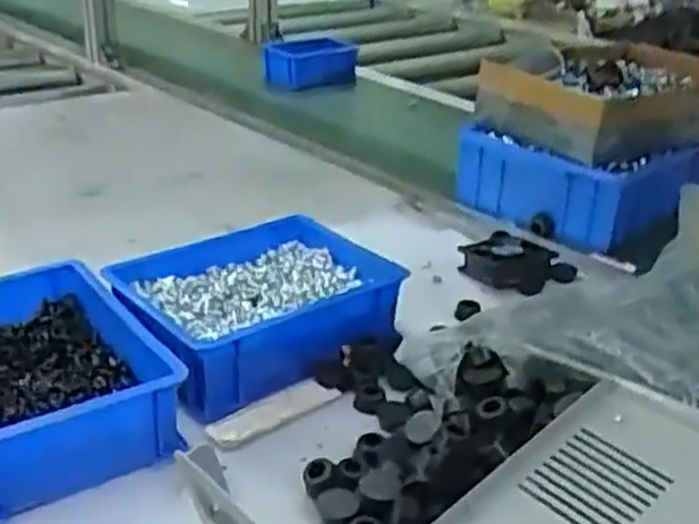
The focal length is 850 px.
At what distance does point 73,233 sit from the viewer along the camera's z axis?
1023mm

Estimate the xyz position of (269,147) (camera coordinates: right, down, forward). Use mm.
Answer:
(-110, -156, 1176)

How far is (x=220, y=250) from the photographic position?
2.347 ft

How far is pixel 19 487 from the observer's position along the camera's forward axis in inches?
19.67

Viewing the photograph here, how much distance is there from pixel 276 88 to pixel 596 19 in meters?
1.252

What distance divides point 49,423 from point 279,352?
0.178 m

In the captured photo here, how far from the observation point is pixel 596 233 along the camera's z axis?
2.812ft

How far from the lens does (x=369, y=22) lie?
2333 millimetres

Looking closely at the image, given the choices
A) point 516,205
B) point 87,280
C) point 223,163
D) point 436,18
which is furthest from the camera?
point 436,18

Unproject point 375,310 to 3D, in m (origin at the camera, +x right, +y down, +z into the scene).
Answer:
(0.020, 0.038, 0.653)

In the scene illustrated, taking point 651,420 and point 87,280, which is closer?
point 651,420

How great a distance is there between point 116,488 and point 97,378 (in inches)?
3.49

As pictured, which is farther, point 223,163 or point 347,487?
point 223,163

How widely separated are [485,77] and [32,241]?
570 mm

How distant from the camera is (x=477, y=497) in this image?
0.452 meters

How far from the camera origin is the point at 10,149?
3.561ft

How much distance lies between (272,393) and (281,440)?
6.2cm

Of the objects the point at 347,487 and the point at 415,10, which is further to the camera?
the point at 415,10

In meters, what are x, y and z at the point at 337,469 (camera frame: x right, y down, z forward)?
(-0.008, 0.129, 0.525)

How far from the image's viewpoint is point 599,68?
0.954m

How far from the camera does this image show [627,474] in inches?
18.00

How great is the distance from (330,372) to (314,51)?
988 mm

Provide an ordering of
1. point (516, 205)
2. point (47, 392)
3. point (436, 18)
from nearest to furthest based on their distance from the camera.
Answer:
point (47, 392) → point (516, 205) → point (436, 18)
